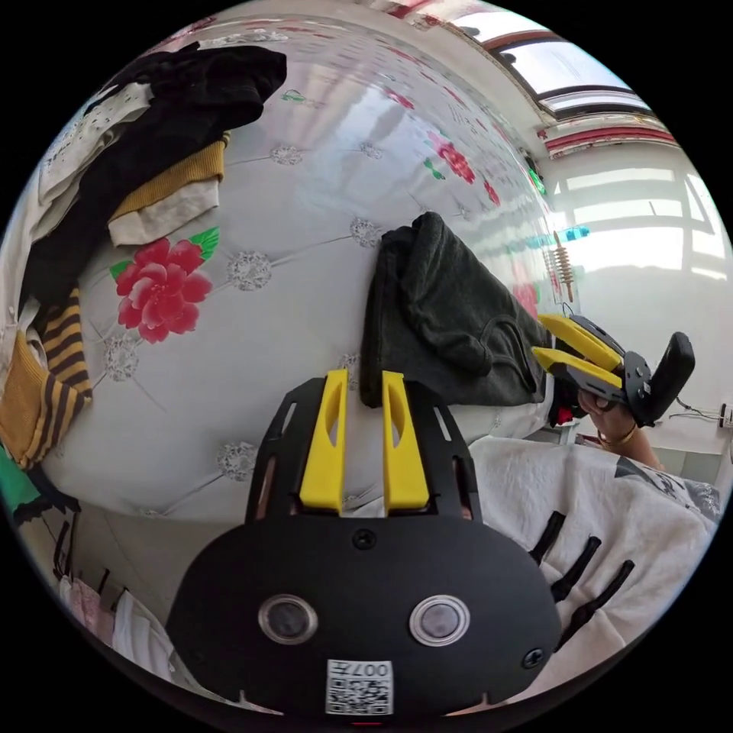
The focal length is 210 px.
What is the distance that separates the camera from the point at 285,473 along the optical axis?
0.067 m

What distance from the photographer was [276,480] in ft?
0.211

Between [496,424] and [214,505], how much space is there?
1.410ft

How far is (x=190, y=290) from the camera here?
0.393 feet

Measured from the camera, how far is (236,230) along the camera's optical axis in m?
0.132

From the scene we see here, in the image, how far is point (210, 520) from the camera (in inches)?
5.03

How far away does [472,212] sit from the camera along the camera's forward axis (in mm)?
310

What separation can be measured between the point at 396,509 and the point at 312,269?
0.600 feet

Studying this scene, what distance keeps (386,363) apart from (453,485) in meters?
0.152

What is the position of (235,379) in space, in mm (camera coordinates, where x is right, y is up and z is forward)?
(-100, -4, 142)

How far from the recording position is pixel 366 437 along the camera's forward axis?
204mm

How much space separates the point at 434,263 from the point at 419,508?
0.220 metres

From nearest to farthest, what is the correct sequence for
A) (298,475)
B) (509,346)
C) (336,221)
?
1. (298,475)
2. (336,221)
3. (509,346)

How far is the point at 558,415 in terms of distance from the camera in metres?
0.630

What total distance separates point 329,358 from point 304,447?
113 millimetres

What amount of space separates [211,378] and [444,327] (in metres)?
0.244

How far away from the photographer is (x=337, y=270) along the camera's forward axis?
18.2 cm

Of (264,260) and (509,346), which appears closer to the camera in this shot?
(264,260)

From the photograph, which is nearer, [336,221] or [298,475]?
[298,475]

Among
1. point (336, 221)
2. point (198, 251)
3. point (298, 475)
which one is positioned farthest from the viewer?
point (336, 221)

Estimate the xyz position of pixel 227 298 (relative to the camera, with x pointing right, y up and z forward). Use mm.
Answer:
(-107, 57, 136)

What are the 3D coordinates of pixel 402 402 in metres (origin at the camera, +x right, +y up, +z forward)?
(0.015, -0.013, 0.098)
